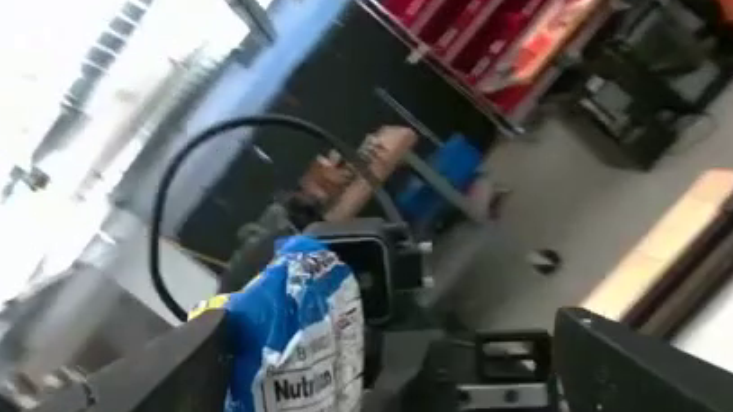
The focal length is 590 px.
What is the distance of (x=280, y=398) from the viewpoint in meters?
0.099

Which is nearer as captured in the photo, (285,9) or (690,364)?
(690,364)

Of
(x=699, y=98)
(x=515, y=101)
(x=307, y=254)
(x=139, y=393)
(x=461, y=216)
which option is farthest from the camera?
(x=515, y=101)

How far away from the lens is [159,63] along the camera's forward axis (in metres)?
3.835

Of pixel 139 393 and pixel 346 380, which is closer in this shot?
pixel 139 393

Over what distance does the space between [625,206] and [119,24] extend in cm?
319.9

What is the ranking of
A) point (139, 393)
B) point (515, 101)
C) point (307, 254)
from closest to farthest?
1. point (139, 393)
2. point (307, 254)
3. point (515, 101)

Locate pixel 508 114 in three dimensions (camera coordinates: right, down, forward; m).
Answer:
(0.879, -0.568, 3.705)

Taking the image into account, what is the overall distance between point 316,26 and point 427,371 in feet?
12.211

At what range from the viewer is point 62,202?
3.877 meters

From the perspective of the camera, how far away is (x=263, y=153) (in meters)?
3.757

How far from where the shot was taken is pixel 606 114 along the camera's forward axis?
2.690 m

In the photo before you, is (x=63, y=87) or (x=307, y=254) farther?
(x=63, y=87)

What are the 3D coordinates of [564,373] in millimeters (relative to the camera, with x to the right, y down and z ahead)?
(35, 29, 103)

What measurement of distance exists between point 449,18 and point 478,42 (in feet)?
0.751

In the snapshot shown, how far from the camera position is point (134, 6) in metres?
3.760

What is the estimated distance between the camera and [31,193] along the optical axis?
379.3 centimetres

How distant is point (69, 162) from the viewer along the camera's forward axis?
384.5 cm

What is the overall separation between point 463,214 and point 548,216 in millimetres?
447

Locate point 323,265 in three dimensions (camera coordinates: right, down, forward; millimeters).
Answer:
(-8, 11, 110)

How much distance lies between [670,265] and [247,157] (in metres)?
3.331

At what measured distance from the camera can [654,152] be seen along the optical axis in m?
2.671

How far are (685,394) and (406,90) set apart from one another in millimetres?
3727
